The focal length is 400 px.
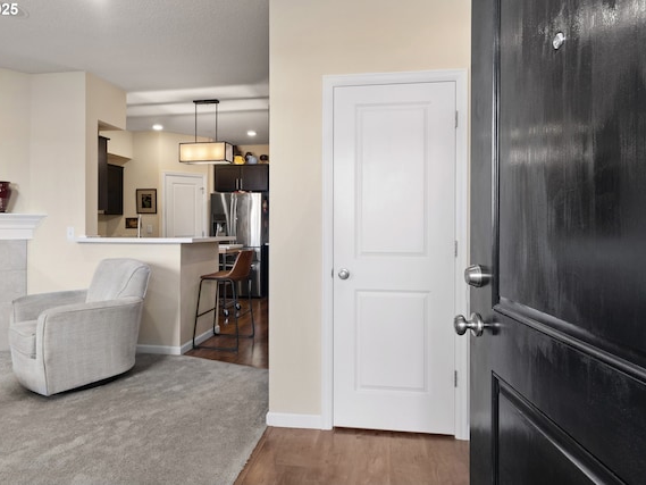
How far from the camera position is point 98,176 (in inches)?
172

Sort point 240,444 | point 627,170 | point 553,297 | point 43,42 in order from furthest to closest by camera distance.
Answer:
1. point 43,42
2. point 240,444
3. point 553,297
4. point 627,170

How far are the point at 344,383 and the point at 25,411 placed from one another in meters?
2.01

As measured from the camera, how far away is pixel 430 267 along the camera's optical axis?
2.26m

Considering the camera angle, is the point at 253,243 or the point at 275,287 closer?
the point at 275,287

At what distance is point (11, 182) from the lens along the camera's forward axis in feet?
12.9

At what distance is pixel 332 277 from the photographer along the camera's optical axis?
235 centimetres

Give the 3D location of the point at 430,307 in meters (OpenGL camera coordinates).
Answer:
(0.61, -0.37, -2.26)

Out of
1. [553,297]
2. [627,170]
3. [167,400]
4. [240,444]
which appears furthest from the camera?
[167,400]

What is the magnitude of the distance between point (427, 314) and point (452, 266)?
304mm

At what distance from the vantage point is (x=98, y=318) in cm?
287

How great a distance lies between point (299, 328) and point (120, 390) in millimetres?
1487

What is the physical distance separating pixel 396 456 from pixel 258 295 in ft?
16.6

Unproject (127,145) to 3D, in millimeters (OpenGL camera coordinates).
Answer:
(-3149, 1558, -6547)

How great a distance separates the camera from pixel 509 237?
75 centimetres

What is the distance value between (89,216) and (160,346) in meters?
1.47

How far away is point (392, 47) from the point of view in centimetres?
228

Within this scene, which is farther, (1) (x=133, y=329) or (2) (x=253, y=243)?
(2) (x=253, y=243)

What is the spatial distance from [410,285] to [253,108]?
151 inches

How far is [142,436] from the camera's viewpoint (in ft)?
7.28

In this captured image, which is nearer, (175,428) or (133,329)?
(175,428)

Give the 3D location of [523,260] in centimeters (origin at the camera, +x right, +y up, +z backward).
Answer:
(35, -3, -69)

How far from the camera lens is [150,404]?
8.67 feet
